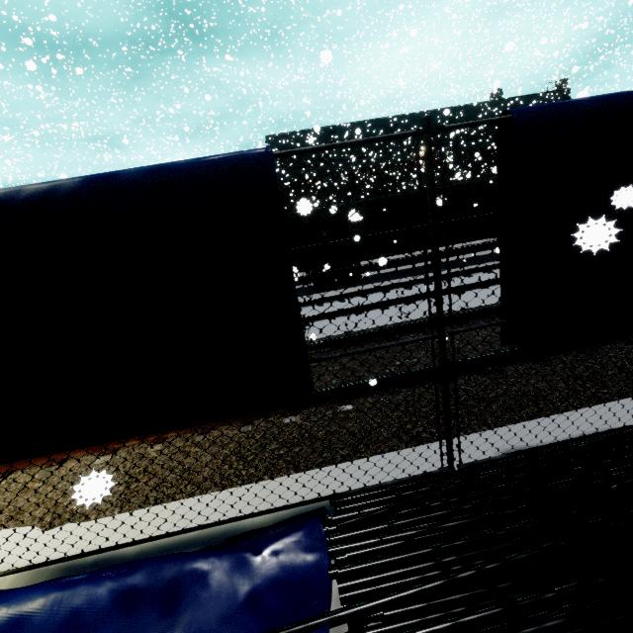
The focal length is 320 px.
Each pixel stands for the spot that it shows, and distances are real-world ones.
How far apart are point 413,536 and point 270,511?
1.28 meters

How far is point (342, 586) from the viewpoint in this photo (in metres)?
2.19

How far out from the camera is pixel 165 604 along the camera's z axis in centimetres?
230

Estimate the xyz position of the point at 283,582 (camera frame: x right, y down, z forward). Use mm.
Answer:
(-249, 1994, 2377)

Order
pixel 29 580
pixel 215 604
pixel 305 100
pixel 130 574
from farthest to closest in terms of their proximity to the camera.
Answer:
pixel 305 100 > pixel 29 580 > pixel 130 574 > pixel 215 604

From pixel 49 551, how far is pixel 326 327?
20.6ft

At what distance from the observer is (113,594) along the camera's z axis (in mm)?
2322

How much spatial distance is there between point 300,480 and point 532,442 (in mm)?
2545

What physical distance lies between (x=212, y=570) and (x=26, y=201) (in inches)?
116

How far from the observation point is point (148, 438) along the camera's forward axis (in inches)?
175

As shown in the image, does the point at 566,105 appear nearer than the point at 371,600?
No

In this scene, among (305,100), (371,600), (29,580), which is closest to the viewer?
(371,600)

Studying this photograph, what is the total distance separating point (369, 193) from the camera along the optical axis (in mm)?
42719

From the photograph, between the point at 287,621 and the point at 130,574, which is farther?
the point at 130,574

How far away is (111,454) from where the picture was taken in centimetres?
427

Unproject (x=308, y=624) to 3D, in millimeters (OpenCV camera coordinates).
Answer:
(-54, 1975, 2029)

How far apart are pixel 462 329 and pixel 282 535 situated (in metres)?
2.30

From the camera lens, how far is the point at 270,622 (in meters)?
2.13

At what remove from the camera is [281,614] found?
2160 mm

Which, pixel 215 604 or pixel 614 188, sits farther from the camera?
pixel 614 188

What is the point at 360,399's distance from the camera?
4566 millimetres

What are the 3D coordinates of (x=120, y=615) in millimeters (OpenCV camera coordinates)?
(-1396, 2127, 2250)

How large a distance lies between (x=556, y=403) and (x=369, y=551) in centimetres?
304
